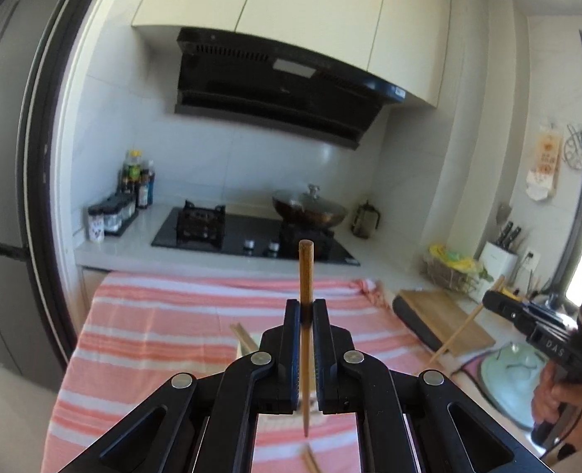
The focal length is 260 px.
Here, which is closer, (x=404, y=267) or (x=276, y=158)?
(x=404, y=267)

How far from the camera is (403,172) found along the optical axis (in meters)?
1.136

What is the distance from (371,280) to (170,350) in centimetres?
68.0

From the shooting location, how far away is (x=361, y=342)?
0.612 meters

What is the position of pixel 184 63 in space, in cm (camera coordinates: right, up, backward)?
(-42.1, 67.0, -77.3)

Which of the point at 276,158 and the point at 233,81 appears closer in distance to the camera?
the point at 233,81

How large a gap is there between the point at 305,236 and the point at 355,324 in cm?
44.6

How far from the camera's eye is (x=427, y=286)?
35.22 inches

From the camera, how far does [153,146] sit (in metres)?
1.036

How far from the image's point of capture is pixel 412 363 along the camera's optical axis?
54.9cm

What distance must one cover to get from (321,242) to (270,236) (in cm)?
20.6

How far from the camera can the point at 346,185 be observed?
135.6 centimetres

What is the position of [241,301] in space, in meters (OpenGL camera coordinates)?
(-0.134, -0.175, -0.672)

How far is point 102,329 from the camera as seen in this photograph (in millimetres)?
433

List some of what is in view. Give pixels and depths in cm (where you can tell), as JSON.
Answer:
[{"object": "wooden chopstick", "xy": [305, 266]}, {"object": "pale green lid", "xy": [509, 374]}, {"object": "pink striped cloth", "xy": [160, 328], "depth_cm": 49.8}]

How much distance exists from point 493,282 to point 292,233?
2.821ft

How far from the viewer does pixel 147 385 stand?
1.156 ft

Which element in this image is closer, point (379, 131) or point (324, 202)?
point (324, 202)
